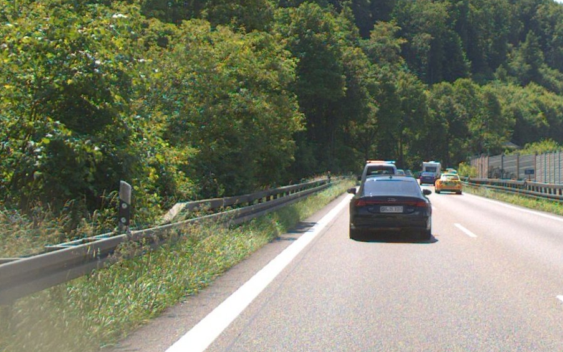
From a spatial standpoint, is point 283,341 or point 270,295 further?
point 270,295

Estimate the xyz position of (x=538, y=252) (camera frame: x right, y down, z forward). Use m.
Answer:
(5.00, 1.43, 19.21)

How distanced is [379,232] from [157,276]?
456 inches

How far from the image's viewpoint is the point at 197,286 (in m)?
12.9

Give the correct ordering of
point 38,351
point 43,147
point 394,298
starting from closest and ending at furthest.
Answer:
point 38,351, point 394,298, point 43,147

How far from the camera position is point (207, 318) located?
1047 centimetres

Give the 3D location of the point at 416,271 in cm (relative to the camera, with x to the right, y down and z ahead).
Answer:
(205, 140, 1530)

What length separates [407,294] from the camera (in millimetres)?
12501

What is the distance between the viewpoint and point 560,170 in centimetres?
6877

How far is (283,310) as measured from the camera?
1106 cm

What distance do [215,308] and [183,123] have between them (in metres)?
13.5

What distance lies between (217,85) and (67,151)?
9374mm

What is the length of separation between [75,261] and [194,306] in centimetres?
193

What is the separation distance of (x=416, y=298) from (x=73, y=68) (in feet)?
19.8

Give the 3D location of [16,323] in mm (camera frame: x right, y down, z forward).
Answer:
(-2040, 1087, 8116)

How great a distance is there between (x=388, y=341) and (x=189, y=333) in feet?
6.04

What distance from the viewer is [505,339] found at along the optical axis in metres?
9.08

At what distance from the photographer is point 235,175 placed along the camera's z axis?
28.6m

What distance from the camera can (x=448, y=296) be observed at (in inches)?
481

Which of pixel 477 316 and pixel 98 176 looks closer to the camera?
pixel 477 316

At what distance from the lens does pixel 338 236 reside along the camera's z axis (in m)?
23.6

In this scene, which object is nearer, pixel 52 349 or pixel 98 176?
pixel 52 349

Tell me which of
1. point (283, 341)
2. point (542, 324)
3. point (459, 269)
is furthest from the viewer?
point (459, 269)
